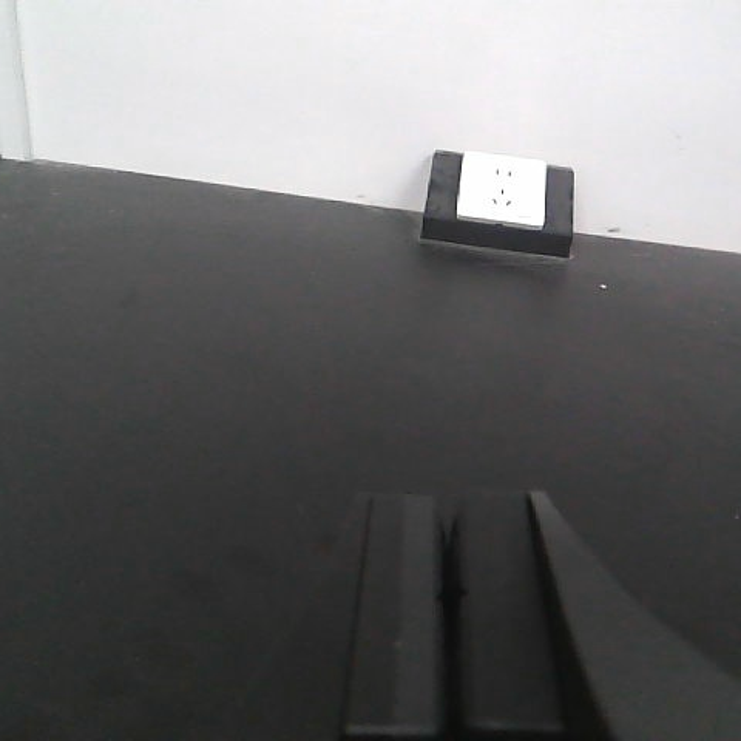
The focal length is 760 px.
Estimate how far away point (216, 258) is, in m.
0.642
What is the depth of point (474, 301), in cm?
63.0
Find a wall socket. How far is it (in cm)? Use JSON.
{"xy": [500, 189], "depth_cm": 76.7}
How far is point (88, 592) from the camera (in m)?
0.315
